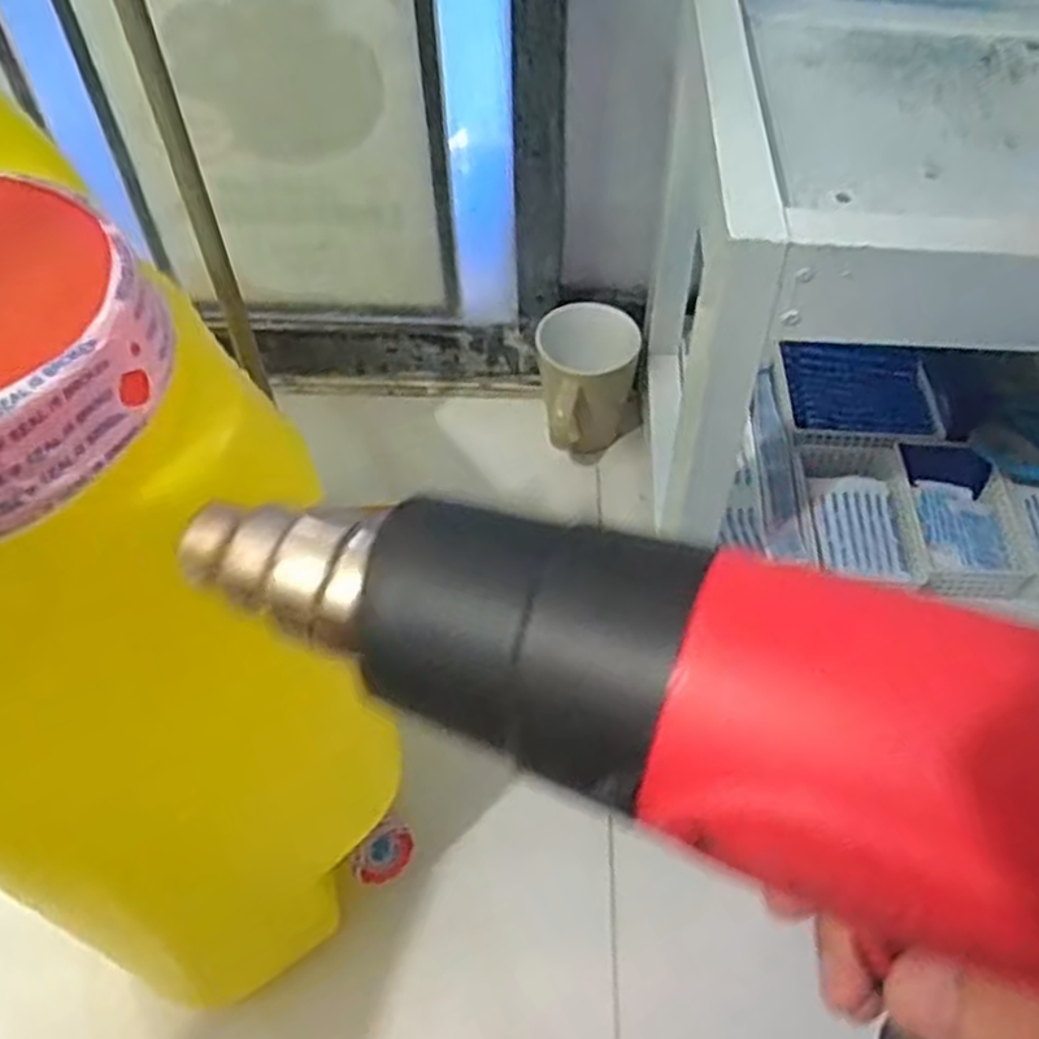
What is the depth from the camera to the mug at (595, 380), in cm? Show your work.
Edges: (586, 301), (586, 458)
Real size across the view ≈ 12.6 cm
Apparent size = 458 - 301 = 157 px
Focal length ≈ 950 px
Distance = focal length × real size / apparent size = 950 × 12.6 / 157 = 76.2 cm
